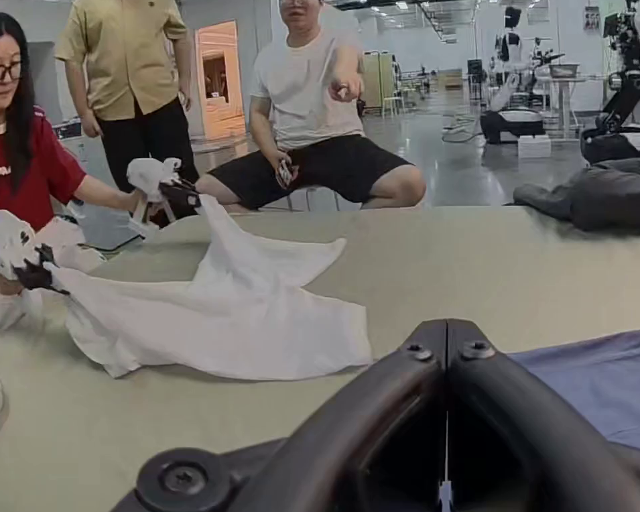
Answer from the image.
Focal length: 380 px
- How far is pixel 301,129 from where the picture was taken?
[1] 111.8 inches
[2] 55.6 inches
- 2
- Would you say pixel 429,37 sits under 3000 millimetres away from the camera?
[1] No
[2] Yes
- 1
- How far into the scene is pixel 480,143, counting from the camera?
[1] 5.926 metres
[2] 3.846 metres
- 2
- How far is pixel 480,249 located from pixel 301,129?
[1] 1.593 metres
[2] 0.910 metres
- 2
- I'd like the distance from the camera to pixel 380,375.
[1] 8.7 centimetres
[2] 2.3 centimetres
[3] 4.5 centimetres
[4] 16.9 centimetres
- 1
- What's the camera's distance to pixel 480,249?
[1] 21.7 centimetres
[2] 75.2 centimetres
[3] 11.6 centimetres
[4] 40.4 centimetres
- 2
